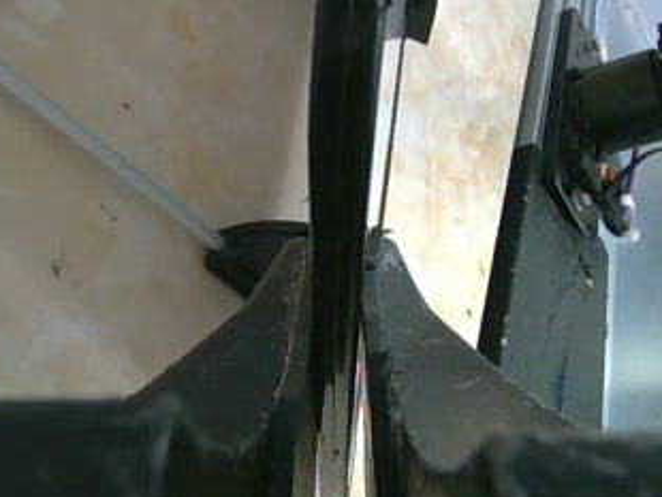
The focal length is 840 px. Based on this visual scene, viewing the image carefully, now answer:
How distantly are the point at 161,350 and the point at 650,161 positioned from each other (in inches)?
24.27

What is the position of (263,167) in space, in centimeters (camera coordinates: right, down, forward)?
(-2.3, -2.8, 28.7)

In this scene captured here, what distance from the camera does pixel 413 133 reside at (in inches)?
15.08

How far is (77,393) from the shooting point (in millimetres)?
209

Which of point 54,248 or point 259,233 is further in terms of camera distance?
point 259,233

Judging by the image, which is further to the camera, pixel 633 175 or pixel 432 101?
pixel 633 175

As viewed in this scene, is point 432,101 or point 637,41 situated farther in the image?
point 637,41

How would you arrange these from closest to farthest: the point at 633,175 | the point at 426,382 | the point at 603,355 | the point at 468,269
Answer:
1. the point at 426,382
2. the point at 468,269
3. the point at 603,355
4. the point at 633,175

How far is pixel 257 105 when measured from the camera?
0.289 m

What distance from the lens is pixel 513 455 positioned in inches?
1.41

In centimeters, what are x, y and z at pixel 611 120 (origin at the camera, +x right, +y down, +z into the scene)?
(18.4, -8.4, 53.9)

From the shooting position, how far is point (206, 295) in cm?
25.3

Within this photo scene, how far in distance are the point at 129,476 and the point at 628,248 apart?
635mm

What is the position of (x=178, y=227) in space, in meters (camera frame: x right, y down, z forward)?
(-0.045, -0.007, 0.248)

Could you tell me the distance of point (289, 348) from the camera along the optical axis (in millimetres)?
98

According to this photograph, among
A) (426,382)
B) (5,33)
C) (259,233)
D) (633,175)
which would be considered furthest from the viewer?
(633,175)

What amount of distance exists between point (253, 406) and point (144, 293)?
0.518ft

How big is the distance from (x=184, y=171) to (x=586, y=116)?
0.368 meters

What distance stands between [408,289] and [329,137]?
0.042 m

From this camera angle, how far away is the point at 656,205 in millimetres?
727

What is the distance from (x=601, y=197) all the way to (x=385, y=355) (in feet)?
1.594

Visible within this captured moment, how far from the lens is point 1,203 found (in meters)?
0.200

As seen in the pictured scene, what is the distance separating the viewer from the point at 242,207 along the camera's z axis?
0.273 meters
